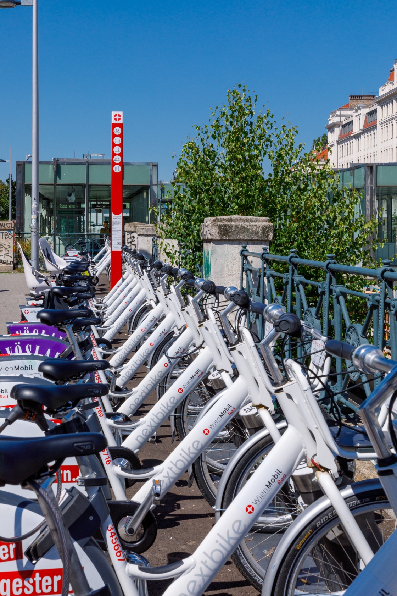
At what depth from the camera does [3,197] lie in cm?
6831

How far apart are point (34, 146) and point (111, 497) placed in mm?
10857

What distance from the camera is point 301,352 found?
4.34 m

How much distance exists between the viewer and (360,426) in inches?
83.9

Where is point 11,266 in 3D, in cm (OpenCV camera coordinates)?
(-656, -111, 2072)

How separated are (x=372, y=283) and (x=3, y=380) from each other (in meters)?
3.53

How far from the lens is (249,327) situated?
4.85 meters

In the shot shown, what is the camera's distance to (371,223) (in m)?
6.08

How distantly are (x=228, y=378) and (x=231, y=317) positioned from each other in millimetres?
2654

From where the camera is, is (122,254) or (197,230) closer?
(197,230)

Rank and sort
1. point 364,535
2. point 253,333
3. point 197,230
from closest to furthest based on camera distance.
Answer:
1. point 364,535
2. point 253,333
3. point 197,230

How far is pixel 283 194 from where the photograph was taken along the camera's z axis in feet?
21.2

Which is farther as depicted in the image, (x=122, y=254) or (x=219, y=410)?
(x=122, y=254)

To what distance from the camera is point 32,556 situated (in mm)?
1731

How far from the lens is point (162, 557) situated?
289 centimetres

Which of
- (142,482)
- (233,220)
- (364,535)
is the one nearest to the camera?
(364,535)

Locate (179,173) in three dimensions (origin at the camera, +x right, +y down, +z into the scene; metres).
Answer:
(-0.23, -1.45, 6.91)

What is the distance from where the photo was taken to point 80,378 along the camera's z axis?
2391 mm

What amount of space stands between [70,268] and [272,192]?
2446mm

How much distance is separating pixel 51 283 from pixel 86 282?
401 mm

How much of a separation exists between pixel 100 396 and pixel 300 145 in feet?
16.8

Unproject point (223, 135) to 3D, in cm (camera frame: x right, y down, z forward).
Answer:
(27, -181, 658)
